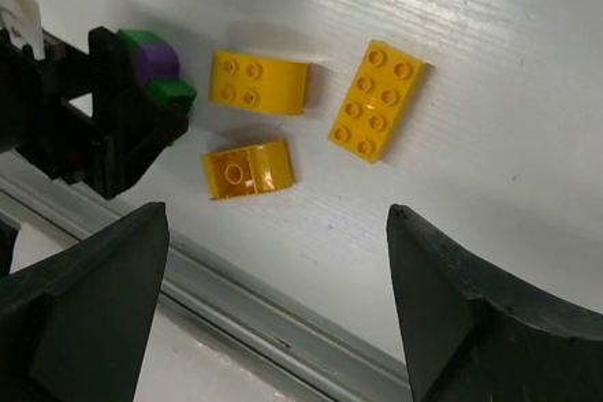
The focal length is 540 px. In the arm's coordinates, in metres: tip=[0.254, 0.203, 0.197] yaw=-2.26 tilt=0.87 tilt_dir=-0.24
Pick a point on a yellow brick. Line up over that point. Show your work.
Yellow brick: at (389, 75)
Spot straight below the gripper: (433, 149)
Error right in the picture ≈ -0.022 m
Error up in the picture ≈ 0.042 m
Picture right, in the arm's axes = (cos(yaw), sin(yaw)) = (cos(-2.26), sin(-2.26)) = (-0.636, -0.772)
Picture up, in the arm's axes = (-sin(yaw), cos(yaw)) = (0.772, -0.636)
Move = error right × picture right + error up × picture up = -0.022 × (-0.636, -0.772) + 0.042 × (0.772, -0.636) = (0.046, -0.010) m
New position = tip + move = (0.254, 0.203) + (0.046, -0.010) = (0.300, 0.193) m
Length of the move = √(0.046² + (-0.010)²) = 0.047 m
Lined up to begin with (within 0.02 m)? 0.047 ≥ 0.02, so no
